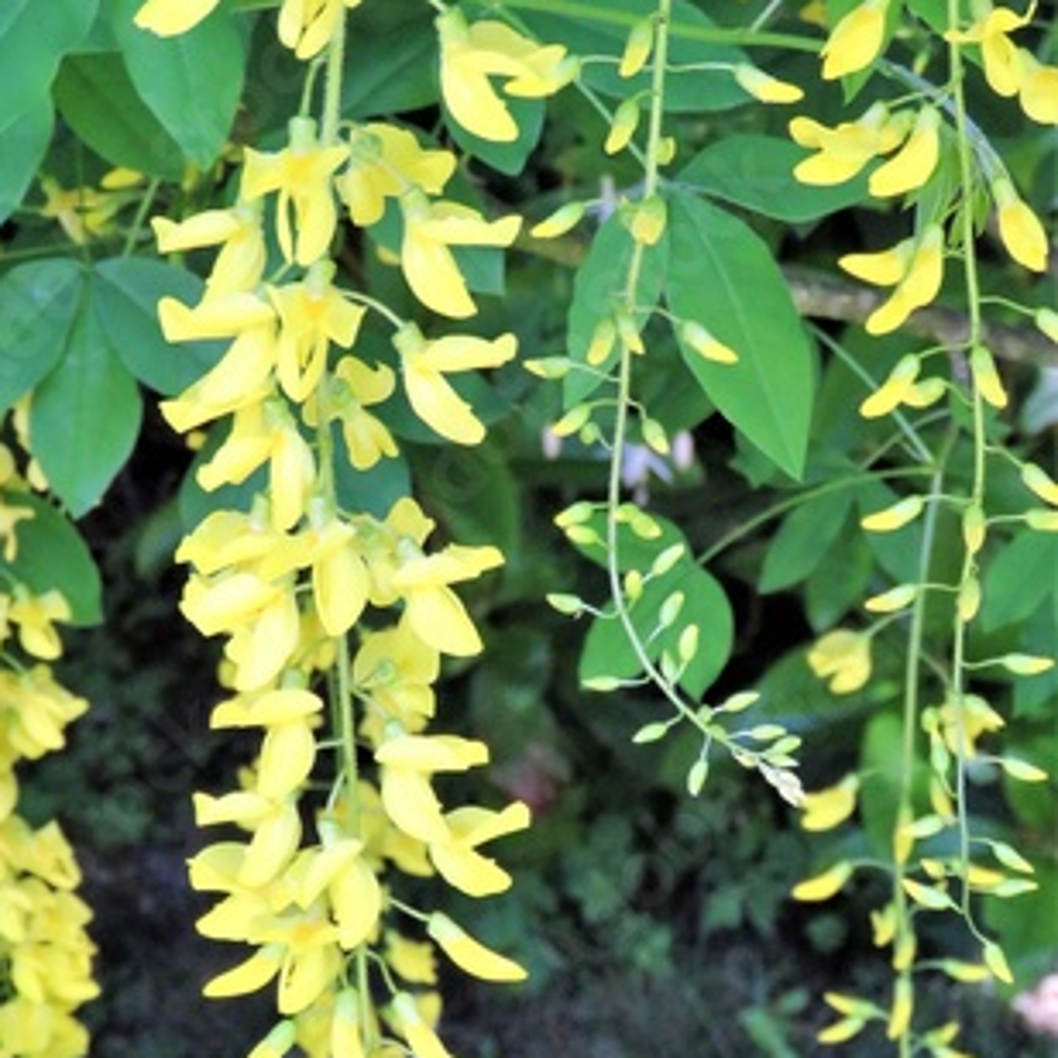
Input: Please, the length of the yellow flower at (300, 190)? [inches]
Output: ~0.9 inches.
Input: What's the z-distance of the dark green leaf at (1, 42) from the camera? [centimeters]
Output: ~57.1 centimeters.
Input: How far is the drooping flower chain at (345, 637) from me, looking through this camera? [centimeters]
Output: ~55.8 centimeters.
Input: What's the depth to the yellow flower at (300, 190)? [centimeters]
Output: ~51.1 centimeters.
